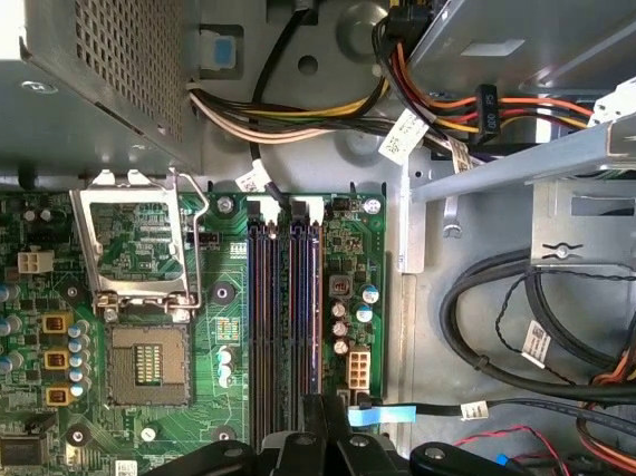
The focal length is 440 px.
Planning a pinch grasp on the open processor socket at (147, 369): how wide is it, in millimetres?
41 millimetres, roughly.
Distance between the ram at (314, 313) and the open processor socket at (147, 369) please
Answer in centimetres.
Around 8.9 centimetres.
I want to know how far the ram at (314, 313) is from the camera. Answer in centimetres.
That's 21.0 centimetres.
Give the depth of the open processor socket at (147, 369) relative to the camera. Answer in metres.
Close to 0.222 metres.
